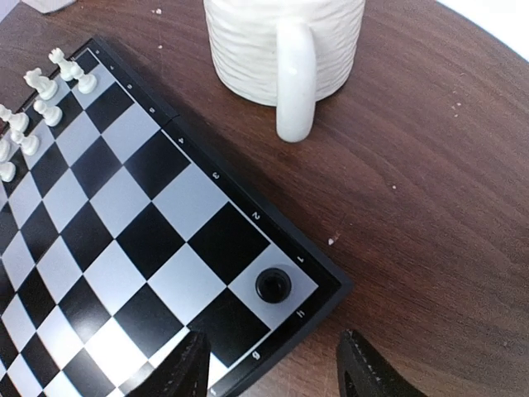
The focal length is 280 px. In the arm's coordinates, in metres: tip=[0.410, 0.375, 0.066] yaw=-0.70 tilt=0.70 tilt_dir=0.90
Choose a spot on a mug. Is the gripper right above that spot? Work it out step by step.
Mug: at (283, 53)
Spot straight below the gripper: (275, 328)
Error right in the image: about 0.008 m
Error up in the image: about 0.113 m
Image right, in the arm's axes = (cos(yaw), sin(yaw)) = (cos(-0.70), sin(-0.70)) = (0.765, -0.644)
Image up, in the arm's axes = (-sin(yaw), cos(yaw)) = (0.644, 0.765)
Move = error right * image right + error up * image up = 0.008 * (0.765, -0.644) + 0.113 * (0.644, 0.765) = (0.079, 0.081) m
Target = tip + move = (0.410, 0.375) + (0.079, 0.081) = (0.489, 0.456) m
Distance to move = sqrt(0.079^2 + 0.081^2) = 0.113 m
Lined up (within 0.02 m)? 0.113 >= 0.02, so no
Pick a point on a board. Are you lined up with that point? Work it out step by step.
Board: at (136, 241)
Spot straight below the gripper: (275, 328)
Error right in the image: about -0.075 m
Error up in the image: about 0.044 m
Image right, in the arm's axes = (cos(yaw), sin(yaw)) = (cos(-0.70), sin(-0.70)) = (0.765, -0.644)
Image up, in the arm's axes = (-sin(yaw), cos(yaw)) = (0.644, 0.765)
Move = error right * image right + error up * image up = -0.075 * (0.765, -0.644) + 0.044 * (0.644, 0.765) = (-0.029, 0.082) m
Target = tip + move = (0.410, 0.375) + (-0.029, 0.082) = (0.381, 0.457) m
Distance to move = sqrt((-0.029)^2 + 0.082^2) = 0.087 m
Lined up (within 0.02 m)? 0.087 >= 0.02, so no
